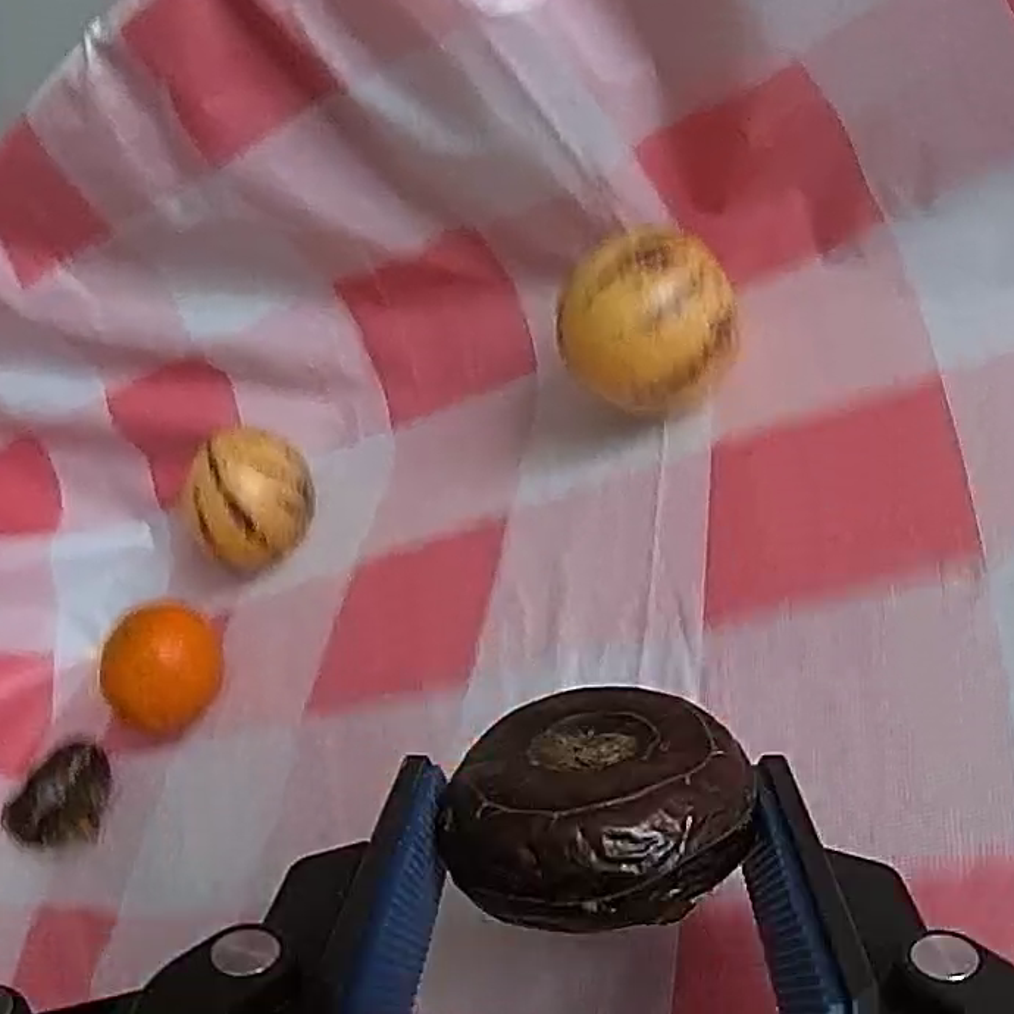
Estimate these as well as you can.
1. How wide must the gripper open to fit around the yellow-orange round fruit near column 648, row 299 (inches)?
1.6 inches.
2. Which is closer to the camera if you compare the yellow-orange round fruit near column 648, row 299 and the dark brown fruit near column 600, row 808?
The dark brown fruit.
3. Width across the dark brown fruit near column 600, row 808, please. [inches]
1.5 inches.
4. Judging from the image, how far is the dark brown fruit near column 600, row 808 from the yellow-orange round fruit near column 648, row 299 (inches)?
5.2 inches.
